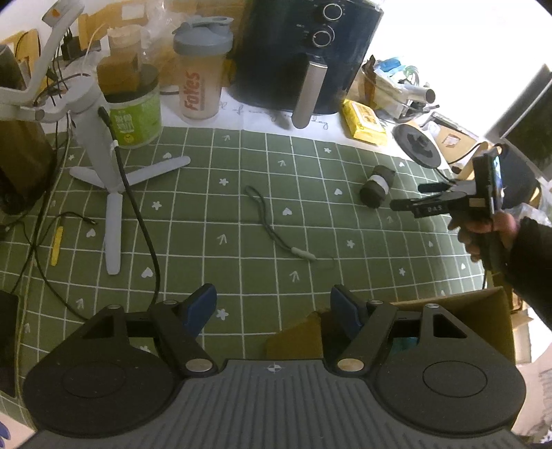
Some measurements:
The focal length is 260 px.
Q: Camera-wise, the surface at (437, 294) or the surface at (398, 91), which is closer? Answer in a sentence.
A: The surface at (437, 294) is the nearer one.
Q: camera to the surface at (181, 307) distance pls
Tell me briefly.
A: Somewhere near 10.2 centimeters.
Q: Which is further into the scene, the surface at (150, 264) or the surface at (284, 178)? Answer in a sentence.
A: The surface at (284, 178) is further away.
